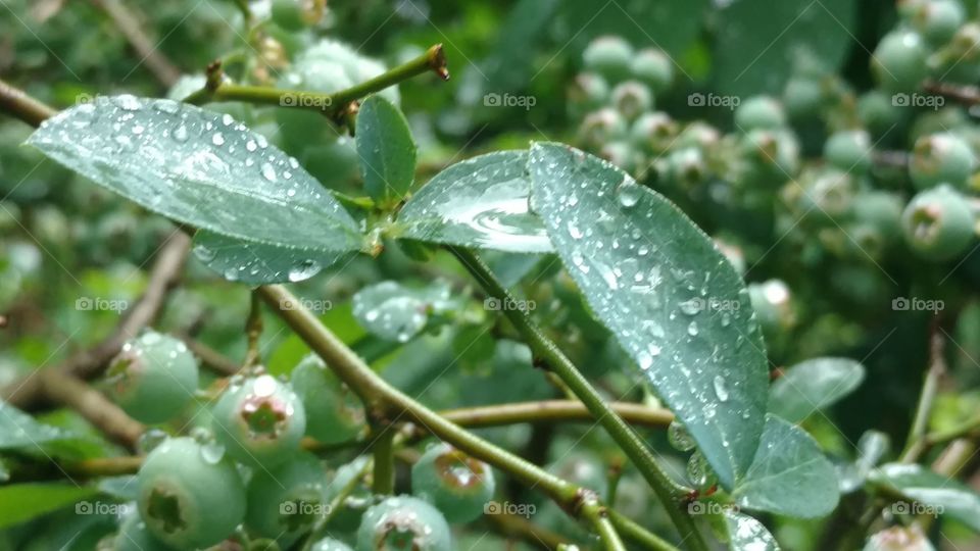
If you measured from the camera, would the unripe blueberry at [153, 378] or the green leaf at [660, 299] be closer? Reply in plain English. The closer one is the green leaf.
What's the as-the-crow-flies distance from the stem at [321, 99] to the green leaf at [660, 299] in cm? Reply in plain English. My estimate is 5.2 cm.
What's farther from the viewpoint: the stem at [321, 99] or the spot at pixel [435, 305]? Reply in plain English. Looks like the spot at pixel [435, 305].
What's the z-distance of the spot at pixel [216, 206] from the camera in cm? Reply in plain English. The depth is 16.2 cm.
Is it more than 40 cm from the camera to the spot at pixel [337, 230]? Yes or no? no
i need the depth for the spot at pixel [606, 252]
In cm, please. Reply in plain English. I'd estimate 16.3 cm.
Distance between the unripe blueberry at [153, 378] and the spot at pixel [216, 206] please
In cm, please. Reply in plain English. 5.2 cm or so.
